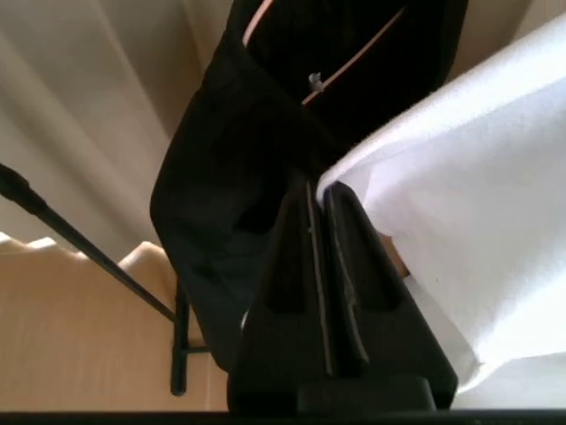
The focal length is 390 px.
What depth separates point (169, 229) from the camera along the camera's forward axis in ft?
0.918

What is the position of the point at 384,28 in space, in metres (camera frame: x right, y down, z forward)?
(0.092, -0.166, 0.342)

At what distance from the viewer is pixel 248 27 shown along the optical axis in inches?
8.55

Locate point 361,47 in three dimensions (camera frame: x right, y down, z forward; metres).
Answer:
(0.071, -0.148, 0.342)

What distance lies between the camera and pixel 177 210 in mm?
269

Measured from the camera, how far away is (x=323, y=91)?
33.8 cm

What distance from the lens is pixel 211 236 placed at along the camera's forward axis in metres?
0.307

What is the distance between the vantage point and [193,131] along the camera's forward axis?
0.234m

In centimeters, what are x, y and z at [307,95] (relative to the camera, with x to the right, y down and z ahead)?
(2.1, -10.3, 33.3)

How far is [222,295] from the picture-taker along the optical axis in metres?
0.374

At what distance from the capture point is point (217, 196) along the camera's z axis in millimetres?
276

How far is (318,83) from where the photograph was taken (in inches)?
12.94
